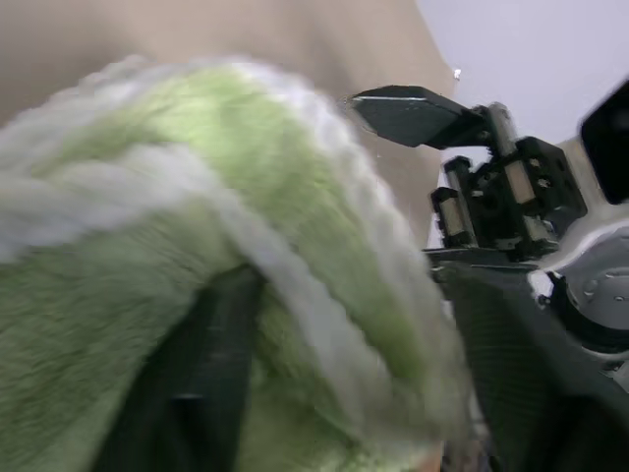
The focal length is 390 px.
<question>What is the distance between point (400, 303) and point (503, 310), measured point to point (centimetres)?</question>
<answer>2.5</answer>
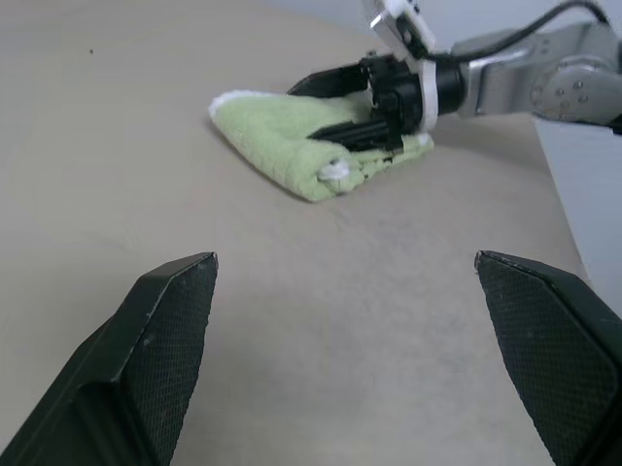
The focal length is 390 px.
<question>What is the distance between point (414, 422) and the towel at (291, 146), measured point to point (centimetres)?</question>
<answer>18.4</answer>
